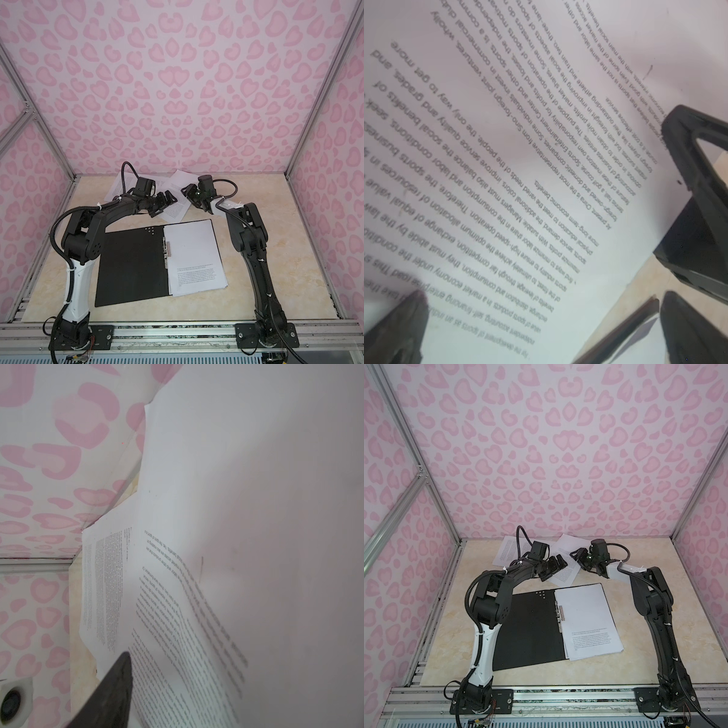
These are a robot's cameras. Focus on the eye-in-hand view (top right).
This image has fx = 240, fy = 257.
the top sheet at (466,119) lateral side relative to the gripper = Left.
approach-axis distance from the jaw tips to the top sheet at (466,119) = 0.041m.
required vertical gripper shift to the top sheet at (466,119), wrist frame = Up: 0.058m.
